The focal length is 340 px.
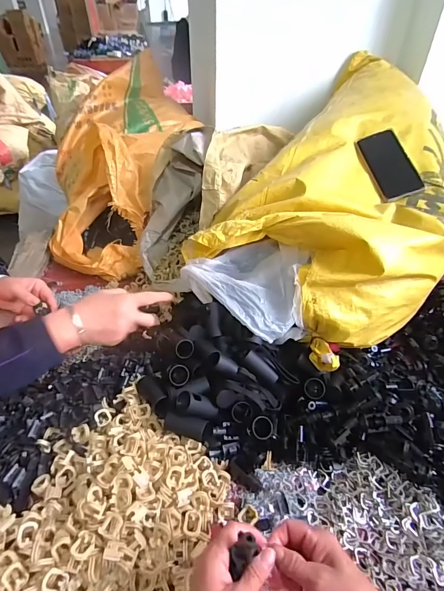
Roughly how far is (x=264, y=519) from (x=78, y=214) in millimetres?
753

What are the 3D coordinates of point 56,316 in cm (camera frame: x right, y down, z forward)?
(-23.6, 3.0, 48.3)

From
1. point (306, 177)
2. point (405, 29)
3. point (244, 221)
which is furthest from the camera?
point (405, 29)

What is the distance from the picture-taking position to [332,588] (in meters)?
0.298

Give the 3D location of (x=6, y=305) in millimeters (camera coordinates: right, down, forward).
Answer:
(-422, 19, 665)

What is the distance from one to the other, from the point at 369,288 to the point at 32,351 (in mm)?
511

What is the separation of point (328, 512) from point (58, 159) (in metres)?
1.157

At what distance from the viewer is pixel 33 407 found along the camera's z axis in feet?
1.739

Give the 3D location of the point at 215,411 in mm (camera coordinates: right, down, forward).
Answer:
(-10, 174, 509)

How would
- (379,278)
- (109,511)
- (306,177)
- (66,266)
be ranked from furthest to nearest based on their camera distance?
(66,266), (306,177), (379,278), (109,511)

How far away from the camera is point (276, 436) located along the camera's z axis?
1.667 feet

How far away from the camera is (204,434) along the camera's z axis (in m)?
0.481

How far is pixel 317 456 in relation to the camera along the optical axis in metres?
0.494

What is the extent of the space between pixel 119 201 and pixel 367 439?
70.0 cm

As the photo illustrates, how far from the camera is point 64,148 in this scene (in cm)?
106.6

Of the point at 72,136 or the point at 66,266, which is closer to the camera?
the point at 66,266

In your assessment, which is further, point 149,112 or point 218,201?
point 149,112

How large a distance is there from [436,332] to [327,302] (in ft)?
0.902

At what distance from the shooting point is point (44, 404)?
53.0 centimetres

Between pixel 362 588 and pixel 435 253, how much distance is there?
1.567 feet

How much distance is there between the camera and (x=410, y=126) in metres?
0.705

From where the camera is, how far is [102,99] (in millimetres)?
1076

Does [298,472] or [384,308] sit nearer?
[298,472]
